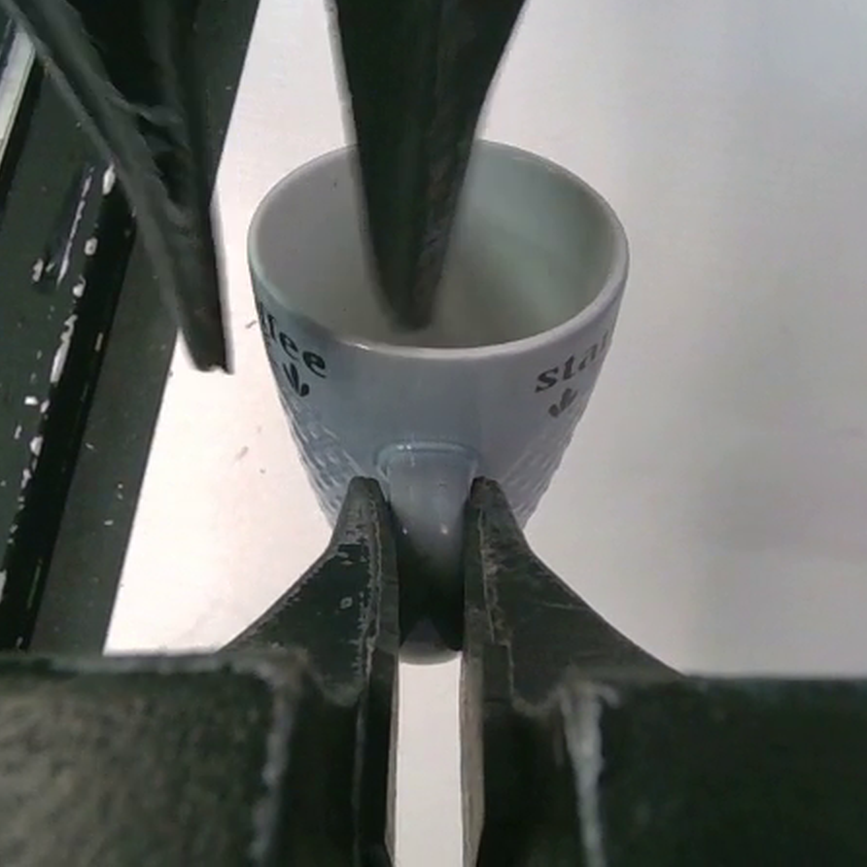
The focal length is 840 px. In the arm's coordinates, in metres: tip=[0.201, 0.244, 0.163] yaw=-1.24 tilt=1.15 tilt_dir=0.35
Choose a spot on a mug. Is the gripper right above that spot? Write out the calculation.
Mug: at (549, 372)
Going straight down, the gripper lands at: (454, 559)
Offset right in the image ≈ 0.019 m
Offset up in the image ≈ 0.018 m
Image right, in the arm's axes = (cos(yaw), sin(yaw)) = (cos(-1.24), sin(-1.24)) = (0.325, -0.946)
Image up, in the arm's axes = (-sin(yaw), cos(yaw)) = (0.946, 0.325)
Move = offset right × image right + offset up × image up = 0.019 × (0.325, -0.946) + 0.018 × (0.946, 0.325) = (0.023, -0.012) m
New position = tip + move = (0.201, 0.244) + (0.023, -0.012) = (0.224, 0.232) m
Length of the move = √(0.023² + (-0.012)²) = 0.026 m
Lined up (within 0.02 m)? 0.026 ≥ 0.02, so no
